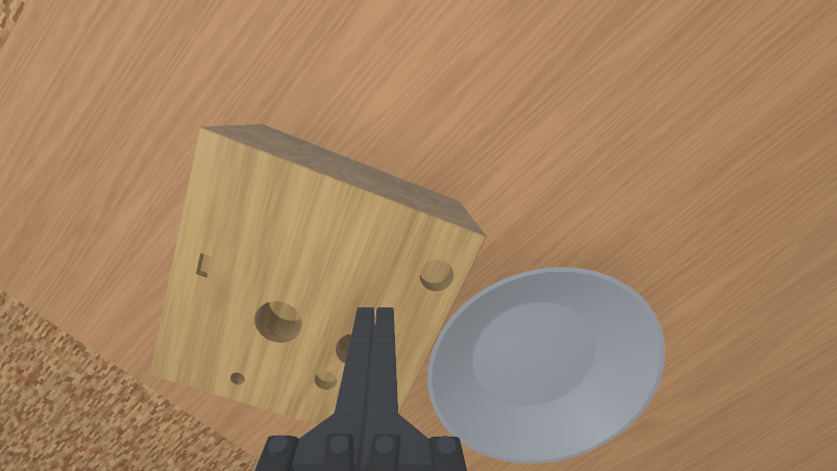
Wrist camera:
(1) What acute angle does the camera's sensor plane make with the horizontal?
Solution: 18°.
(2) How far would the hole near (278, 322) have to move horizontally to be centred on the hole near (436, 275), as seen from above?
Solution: 7.8 centimeters.
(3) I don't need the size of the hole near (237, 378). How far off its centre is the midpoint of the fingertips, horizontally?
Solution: 8.7 centimeters.
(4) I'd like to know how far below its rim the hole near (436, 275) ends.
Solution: 0.9 centimeters.
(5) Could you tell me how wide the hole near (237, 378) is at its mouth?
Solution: 0.7 centimeters.
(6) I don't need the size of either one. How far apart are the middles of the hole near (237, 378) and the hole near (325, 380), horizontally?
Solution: 4.4 centimeters.
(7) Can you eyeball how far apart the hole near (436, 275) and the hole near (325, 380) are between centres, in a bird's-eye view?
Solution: 7.9 centimeters.
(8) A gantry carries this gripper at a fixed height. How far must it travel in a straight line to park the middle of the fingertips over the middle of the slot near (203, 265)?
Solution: 8.0 centimeters.
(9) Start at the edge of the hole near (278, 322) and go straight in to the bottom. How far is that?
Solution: 2.1 centimeters.
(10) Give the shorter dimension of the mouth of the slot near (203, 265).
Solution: 0.5 centimeters.
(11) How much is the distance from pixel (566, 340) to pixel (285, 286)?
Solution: 19.8 centimeters.
